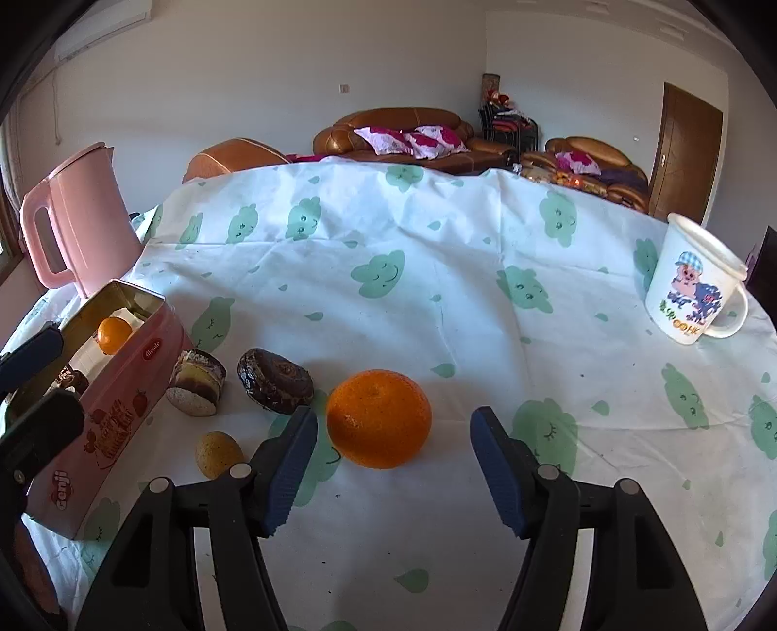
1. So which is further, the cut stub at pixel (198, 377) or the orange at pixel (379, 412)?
the cut stub
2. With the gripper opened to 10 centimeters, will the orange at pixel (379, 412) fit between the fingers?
yes
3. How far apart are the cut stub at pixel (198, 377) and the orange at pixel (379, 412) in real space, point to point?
11 centimeters
